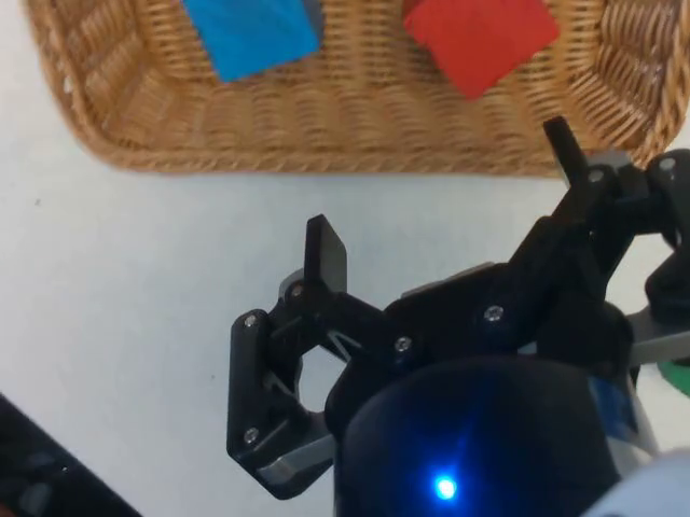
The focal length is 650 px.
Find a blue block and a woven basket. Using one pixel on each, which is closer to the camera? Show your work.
Blue block: pixel (251, 33), depth ≈ 29.0 cm
Woven basket: pixel (356, 119), depth ≈ 34.2 cm
Compare the depths: 29.0 < 34.2
Answer: blue block
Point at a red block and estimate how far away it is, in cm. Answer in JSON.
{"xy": [481, 38], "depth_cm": 28.1}
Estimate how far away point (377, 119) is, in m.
0.341
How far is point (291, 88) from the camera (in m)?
0.356
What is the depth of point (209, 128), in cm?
34.3
